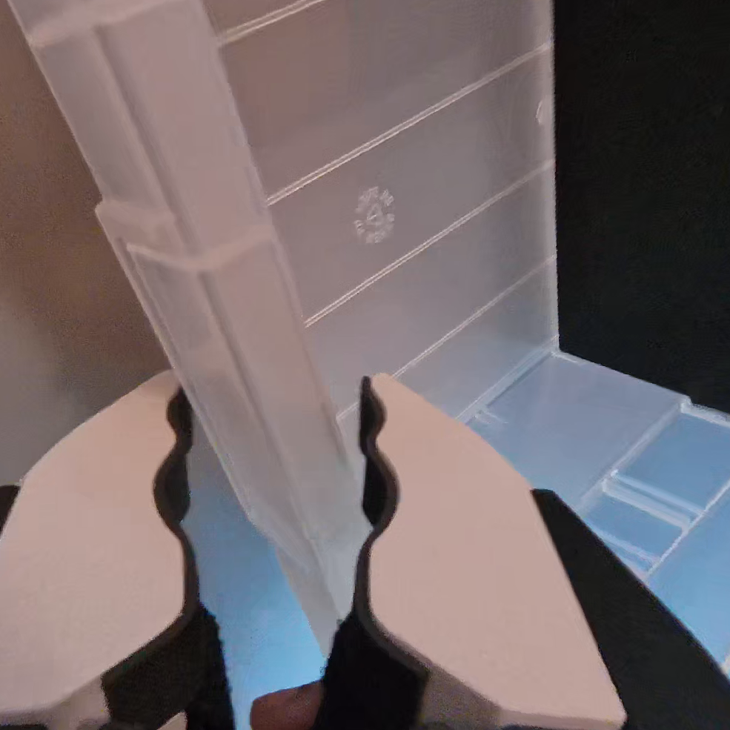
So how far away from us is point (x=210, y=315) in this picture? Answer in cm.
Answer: about 9.4 cm
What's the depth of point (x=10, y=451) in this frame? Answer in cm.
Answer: about 12.0 cm
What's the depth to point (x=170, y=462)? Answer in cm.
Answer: about 9.4 cm
